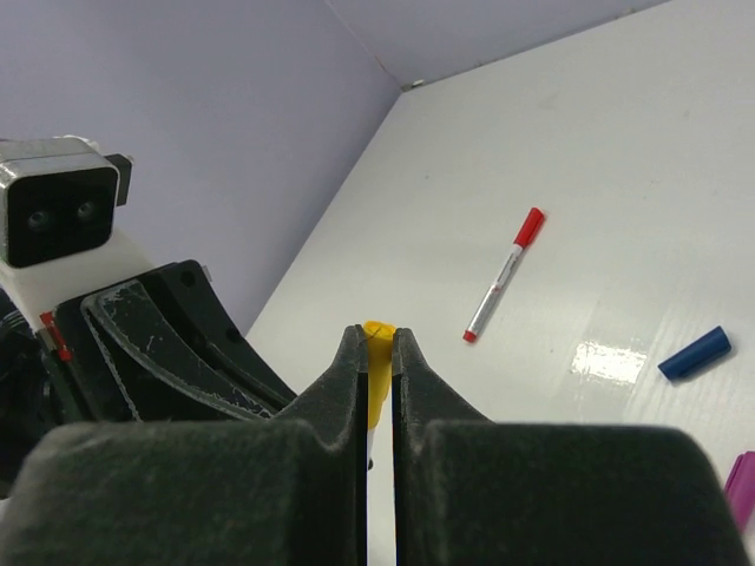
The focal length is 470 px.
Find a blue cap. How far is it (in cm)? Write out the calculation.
Location: (695, 354)
Opposite edges: (666, 377), (726, 338)
Span in the image = sqrt((726 - 666)^2 + (377 - 338)^2) = 72 px
True span: about 3.9 cm
Distance = focal length * true span / span in the image = 470 * 3.9 / 72 = 25.5 cm
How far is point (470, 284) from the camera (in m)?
0.452
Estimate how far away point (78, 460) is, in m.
0.033
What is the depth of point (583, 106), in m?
0.483
